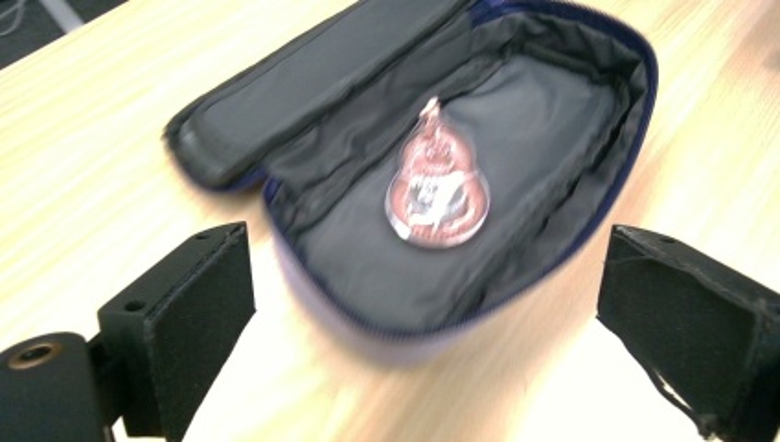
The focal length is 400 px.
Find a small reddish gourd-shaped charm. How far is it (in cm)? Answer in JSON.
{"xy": [436, 185], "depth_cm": 21.8}
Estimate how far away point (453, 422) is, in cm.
17.2
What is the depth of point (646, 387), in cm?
17.4
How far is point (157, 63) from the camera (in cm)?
30.2
